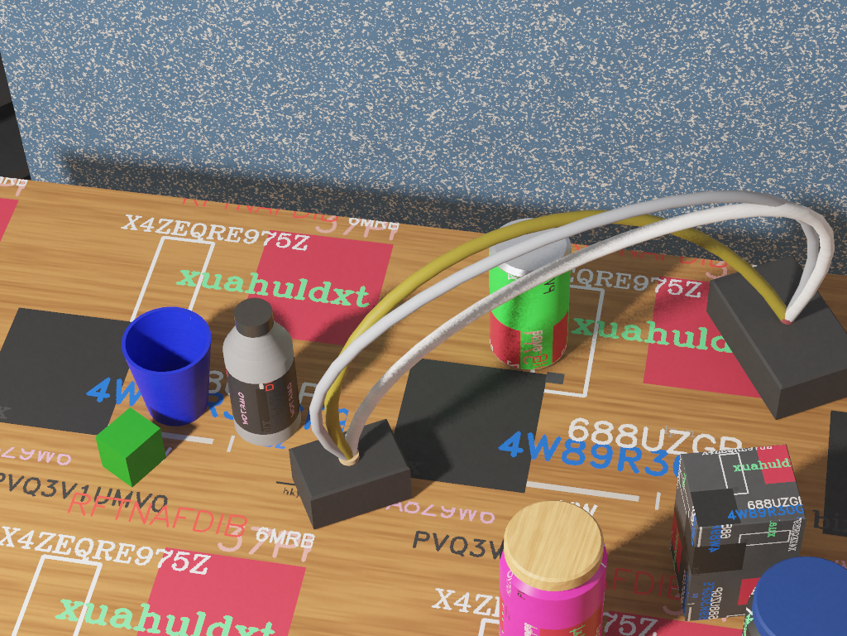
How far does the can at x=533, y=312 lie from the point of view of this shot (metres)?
1.62

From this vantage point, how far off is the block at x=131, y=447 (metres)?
1.59

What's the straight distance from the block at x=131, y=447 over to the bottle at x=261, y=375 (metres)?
0.12

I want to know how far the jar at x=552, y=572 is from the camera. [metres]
1.38

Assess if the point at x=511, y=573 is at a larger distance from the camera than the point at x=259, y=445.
No

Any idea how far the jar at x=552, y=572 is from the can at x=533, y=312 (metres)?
0.30

